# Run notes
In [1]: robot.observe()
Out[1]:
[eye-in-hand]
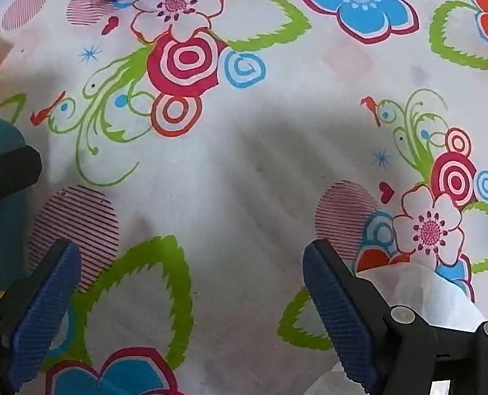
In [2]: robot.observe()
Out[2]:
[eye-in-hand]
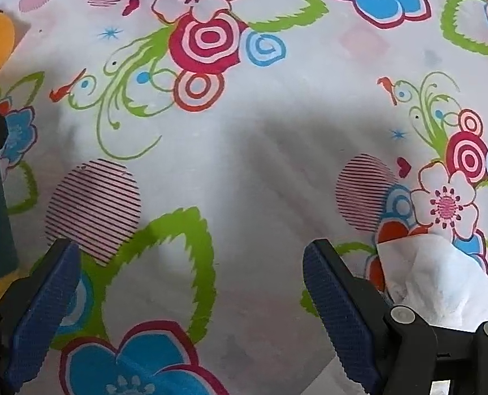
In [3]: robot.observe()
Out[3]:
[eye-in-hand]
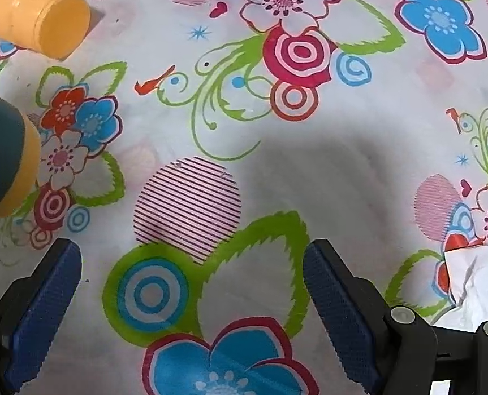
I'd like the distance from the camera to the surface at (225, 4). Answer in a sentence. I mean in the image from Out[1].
The distance from the camera to the surface at (225, 4) is 20.6 centimeters.
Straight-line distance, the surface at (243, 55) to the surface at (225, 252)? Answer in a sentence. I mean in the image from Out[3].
The segment joining the surface at (243, 55) and the surface at (225, 252) has a length of 12.7 centimeters.
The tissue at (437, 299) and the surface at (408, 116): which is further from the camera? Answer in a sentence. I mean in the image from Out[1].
Comparing the surface at (408, 116) and the tissue at (437, 299), the more distant object is the surface at (408, 116).
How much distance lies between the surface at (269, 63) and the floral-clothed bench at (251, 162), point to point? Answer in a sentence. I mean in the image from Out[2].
Going straight from the surface at (269, 63) to the floral-clothed bench at (251, 162) covers 6.2 centimeters.
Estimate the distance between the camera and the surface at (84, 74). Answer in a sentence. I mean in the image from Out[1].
Looking through the camera, the surface at (84, 74) is about 20.1 centimeters away.
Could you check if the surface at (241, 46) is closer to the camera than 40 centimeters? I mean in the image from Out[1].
Yes
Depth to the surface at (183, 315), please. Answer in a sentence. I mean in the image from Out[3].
The surface at (183, 315) is at a depth of 16.7 centimeters.
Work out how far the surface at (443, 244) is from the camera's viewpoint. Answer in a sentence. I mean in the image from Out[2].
The z-distance from the camera to the surface at (443, 244) is 14.1 centimeters.
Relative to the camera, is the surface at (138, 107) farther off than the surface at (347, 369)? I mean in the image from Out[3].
Yes
